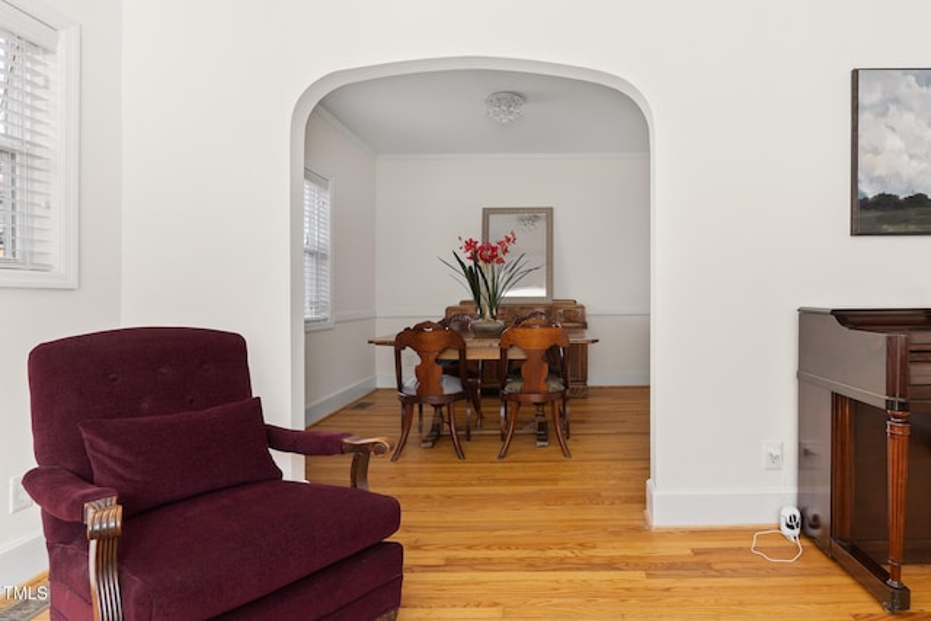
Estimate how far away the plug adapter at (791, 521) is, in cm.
265.2
